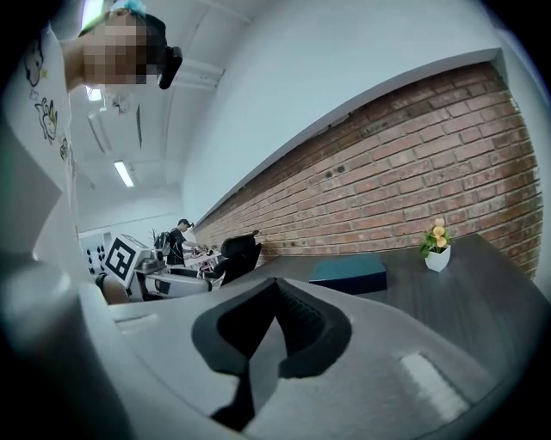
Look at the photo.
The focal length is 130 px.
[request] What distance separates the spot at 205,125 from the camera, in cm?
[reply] 134.1 cm
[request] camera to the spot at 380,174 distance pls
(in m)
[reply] 0.460 m
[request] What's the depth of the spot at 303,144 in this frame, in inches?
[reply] 27.1 in
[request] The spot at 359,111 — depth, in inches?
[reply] 17.4 in
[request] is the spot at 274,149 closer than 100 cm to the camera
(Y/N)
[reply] Y
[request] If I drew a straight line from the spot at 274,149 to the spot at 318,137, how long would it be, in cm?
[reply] 24.9 cm
